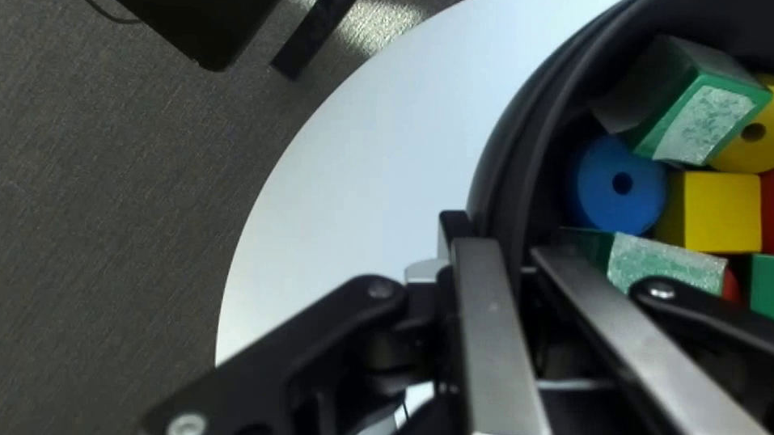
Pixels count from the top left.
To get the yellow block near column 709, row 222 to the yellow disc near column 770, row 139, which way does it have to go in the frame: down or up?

Up

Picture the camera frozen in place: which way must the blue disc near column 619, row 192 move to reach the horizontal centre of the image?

Left

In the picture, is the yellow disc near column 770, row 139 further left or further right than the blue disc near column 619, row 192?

Right

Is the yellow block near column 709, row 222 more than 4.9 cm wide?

No

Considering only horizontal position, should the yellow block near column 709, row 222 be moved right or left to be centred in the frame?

Left

